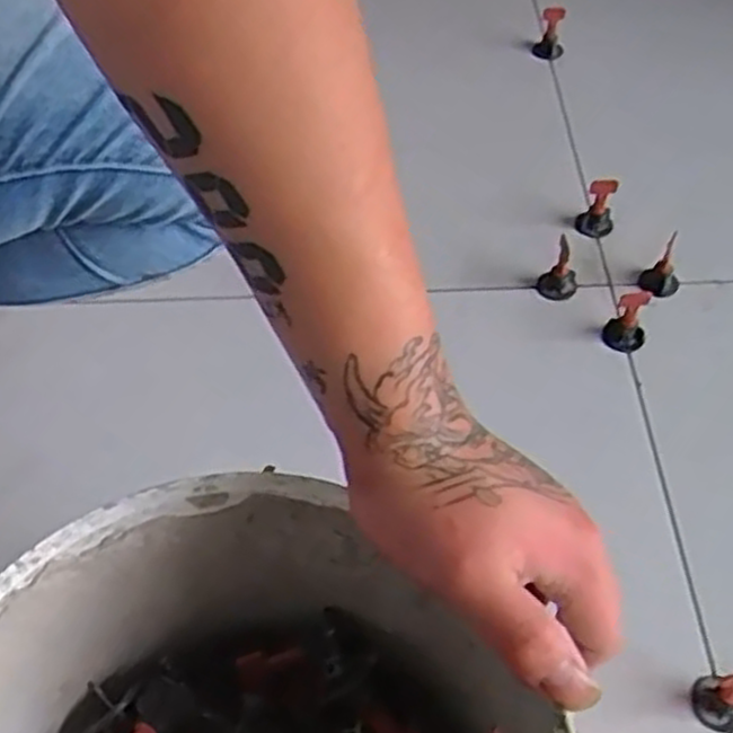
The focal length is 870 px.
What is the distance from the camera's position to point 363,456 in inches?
12.48

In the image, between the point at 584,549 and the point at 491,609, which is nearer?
the point at 491,609

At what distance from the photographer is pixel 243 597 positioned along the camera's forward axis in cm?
42.6

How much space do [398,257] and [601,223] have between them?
1.725 feet

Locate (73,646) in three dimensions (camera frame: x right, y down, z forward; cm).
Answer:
(-13.1, 12.6, 38.9)

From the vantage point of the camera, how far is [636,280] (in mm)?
737

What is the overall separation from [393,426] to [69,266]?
9.63 inches

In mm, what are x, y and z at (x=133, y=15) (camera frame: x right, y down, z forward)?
(-64, -96, 240)

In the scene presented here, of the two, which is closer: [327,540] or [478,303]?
[327,540]

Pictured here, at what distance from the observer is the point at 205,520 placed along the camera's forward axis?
1.228ft

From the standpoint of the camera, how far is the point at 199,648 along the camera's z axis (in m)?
0.442

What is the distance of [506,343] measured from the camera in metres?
0.717

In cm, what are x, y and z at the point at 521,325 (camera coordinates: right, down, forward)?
(12.8, -3.4, 71.9)

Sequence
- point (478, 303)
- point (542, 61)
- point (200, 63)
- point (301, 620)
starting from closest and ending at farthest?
point (200, 63) → point (301, 620) → point (478, 303) → point (542, 61)

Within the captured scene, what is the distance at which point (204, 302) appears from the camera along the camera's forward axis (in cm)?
73.5

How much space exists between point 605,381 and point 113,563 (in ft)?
1.432

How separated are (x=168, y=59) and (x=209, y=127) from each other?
2.2 centimetres

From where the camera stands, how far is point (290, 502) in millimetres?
366

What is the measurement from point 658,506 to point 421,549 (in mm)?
447

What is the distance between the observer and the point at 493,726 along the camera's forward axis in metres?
0.383

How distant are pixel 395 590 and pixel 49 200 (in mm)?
242

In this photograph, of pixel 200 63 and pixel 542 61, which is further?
pixel 542 61

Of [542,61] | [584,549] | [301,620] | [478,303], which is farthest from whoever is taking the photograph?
[542,61]
